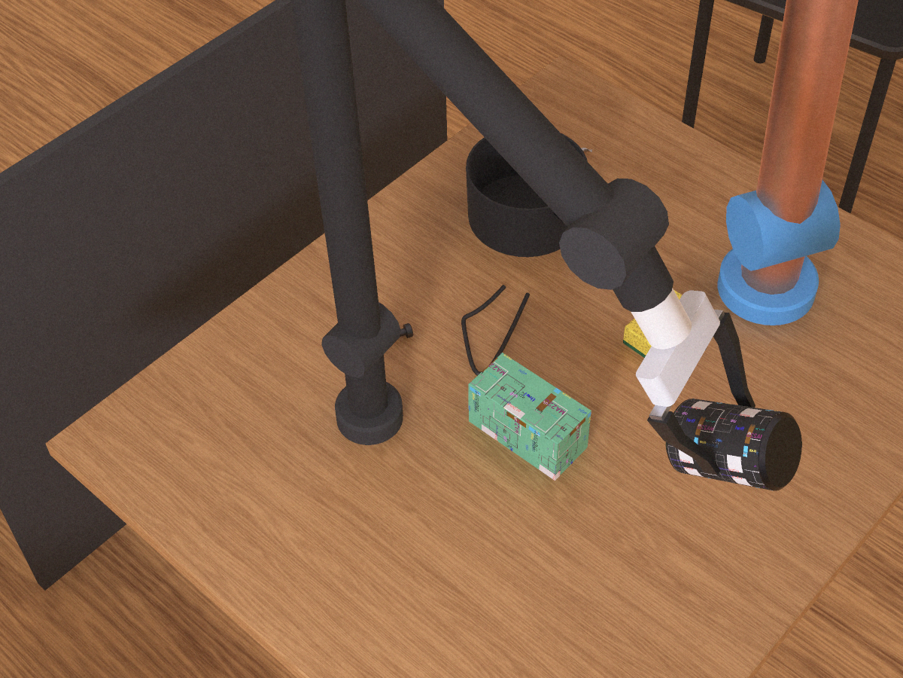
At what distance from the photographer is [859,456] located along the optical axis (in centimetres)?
167.6

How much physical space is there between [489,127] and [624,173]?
0.908m

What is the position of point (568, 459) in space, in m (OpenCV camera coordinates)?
(0.143, 0.148, 1.658)

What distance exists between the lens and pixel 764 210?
1698 millimetres

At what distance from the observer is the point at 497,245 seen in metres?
1.896

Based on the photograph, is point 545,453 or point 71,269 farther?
point 71,269

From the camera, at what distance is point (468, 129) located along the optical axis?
6.790 ft

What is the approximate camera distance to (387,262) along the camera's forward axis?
1896 millimetres

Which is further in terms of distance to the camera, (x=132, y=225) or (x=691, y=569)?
(x=132, y=225)

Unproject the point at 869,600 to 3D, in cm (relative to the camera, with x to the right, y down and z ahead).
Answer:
(71.2, 44.4, 230.7)

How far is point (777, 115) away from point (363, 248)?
0.529 meters

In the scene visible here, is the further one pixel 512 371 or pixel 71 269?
pixel 71 269

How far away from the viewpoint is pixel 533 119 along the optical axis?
112.0 cm

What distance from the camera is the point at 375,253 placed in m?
1.908

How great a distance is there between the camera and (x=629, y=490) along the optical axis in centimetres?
165.0

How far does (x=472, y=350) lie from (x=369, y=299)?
303mm

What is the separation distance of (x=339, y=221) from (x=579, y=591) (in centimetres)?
51.2

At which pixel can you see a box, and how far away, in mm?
(529, 416), 1625 mm
